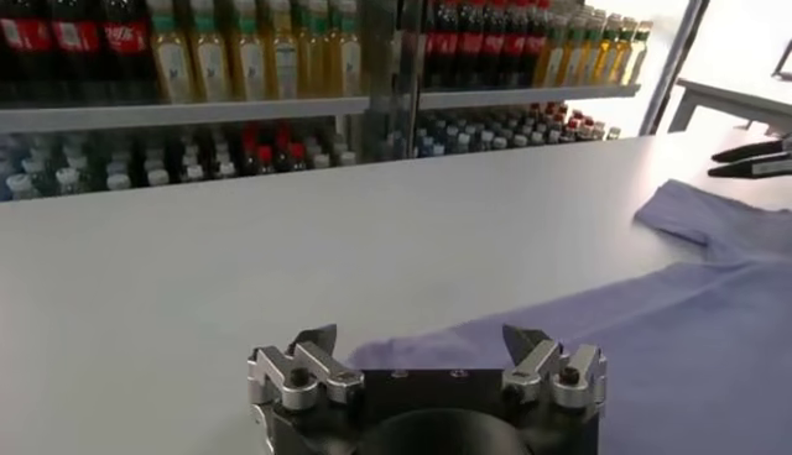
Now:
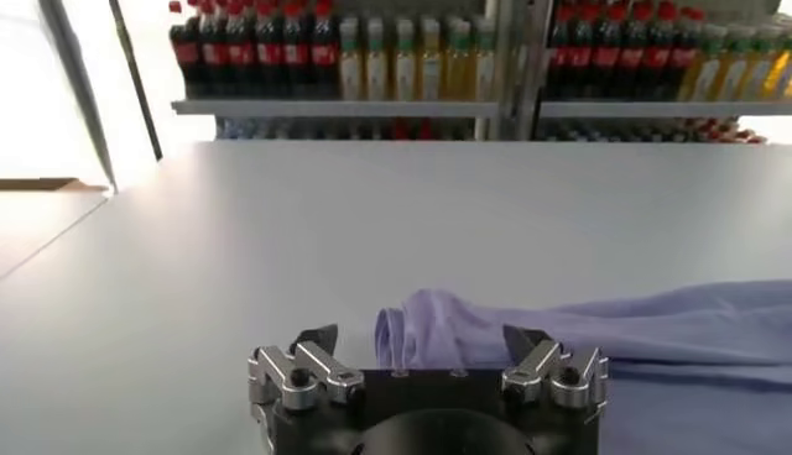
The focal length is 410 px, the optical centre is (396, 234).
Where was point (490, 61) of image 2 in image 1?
[356, 47]
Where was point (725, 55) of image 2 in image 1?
[566, 43]
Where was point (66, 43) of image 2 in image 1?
out of view
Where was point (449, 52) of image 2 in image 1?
[304, 36]
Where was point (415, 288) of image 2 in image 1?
out of view
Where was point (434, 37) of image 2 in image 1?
[285, 17]
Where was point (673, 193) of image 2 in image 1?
[646, 210]
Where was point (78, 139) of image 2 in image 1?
out of view
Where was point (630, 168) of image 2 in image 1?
[583, 181]
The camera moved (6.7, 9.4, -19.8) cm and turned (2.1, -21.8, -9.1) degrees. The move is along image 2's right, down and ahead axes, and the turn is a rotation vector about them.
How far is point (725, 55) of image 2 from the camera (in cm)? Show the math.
Match in image 1: (566, 43)
Lens distortion: small
Corrected for the turn = (566, 43) rotated by (-2.1, 21.8, 9.1) degrees = (830, 58)
Shift in x = 830 - 725 = 105 px
Pixels from centre = 830 - 396 = 434 px
Depth = (focal length * move right - pixels from centre * move ahead) / shift = (410 * 6.7 - 434 * (-19.8)) / 105 = (2747 - (-8593.2)) / 105 = 11340.2 / 105 = 108.0 cm
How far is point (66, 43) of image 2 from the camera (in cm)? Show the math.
Match in image 1: out of view, so can't triangulate
Depth by eye: about 156.2 cm
